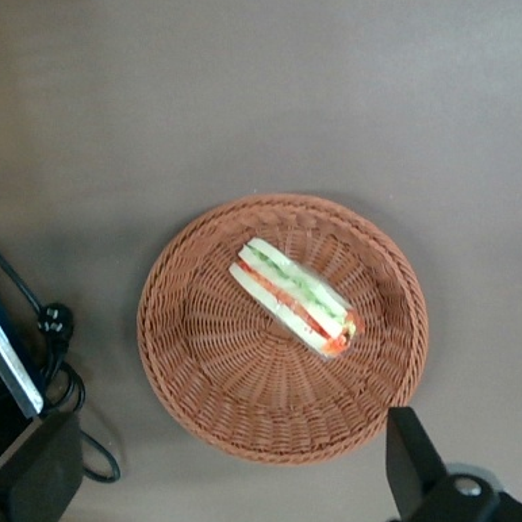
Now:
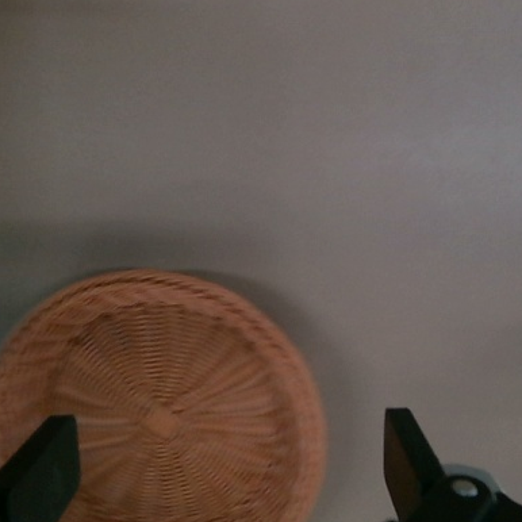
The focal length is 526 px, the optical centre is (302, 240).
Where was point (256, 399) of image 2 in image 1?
[359, 291]
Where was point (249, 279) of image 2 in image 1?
[334, 191]
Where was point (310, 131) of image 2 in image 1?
[365, 51]
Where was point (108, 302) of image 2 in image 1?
[222, 231]
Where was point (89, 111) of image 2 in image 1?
[169, 71]
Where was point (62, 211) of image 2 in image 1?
[163, 164]
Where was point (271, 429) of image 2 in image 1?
[377, 314]
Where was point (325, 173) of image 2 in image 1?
[384, 85]
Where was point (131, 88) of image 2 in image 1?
[202, 43]
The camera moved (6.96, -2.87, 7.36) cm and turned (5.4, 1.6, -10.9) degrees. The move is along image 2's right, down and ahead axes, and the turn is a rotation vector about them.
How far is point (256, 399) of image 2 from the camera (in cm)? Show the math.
In image 1: (359, 291)
Lens distortion: small
Corrected for the turn = (359, 291) rotated by (-5.4, -1.6, 10.9) degrees = (329, 350)
Shift in x = 329 - 256 = 73 px
Pixels from centre = 329 - 302 = 27 px
Depth = (focal length * move right - pixels from centre * move ahead) / shift = (526 * 6.96 - 27 * 7.36) / 73 = (3660.96 - 198.72) / 73 = 3462.24 / 73 = 47.4 cm
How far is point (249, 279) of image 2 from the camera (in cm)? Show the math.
In image 1: (334, 191)
Lens distortion: small
Corrected for the turn = (334, 191) rotated by (-5.4, -1.6, 10.9) degrees = (323, 246)
Shift in x = 323 - 249 = 74 px
Pixels from centre = 323 - 302 = 21 px
Depth = (focal length * move right - pixels from centre * move ahead) / shift = (526 * 6.96 - 21 * 7.36) / 74 = (3660.96 - 154.56) / 74 = 3506.4 / 74 = 47.4 cm
